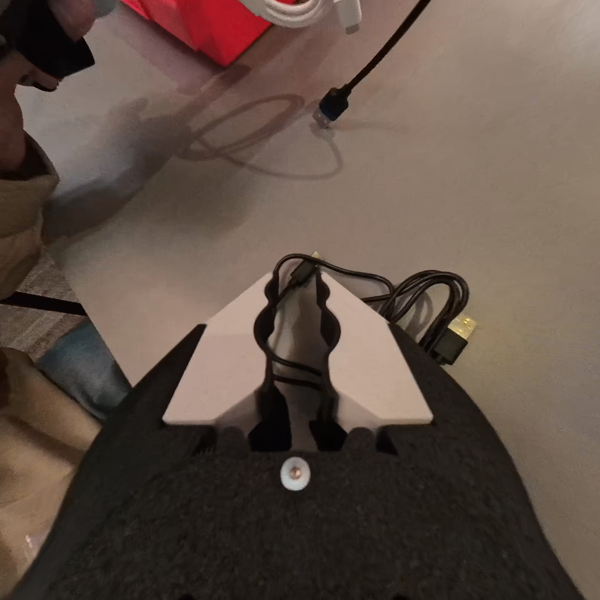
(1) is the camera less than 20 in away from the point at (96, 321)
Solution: Yep
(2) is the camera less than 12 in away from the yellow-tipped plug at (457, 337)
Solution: Yep
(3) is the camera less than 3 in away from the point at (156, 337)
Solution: Nope
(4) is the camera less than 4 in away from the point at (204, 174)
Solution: Nope
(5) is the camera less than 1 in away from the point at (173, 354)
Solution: Nope
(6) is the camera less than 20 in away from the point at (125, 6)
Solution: Yep
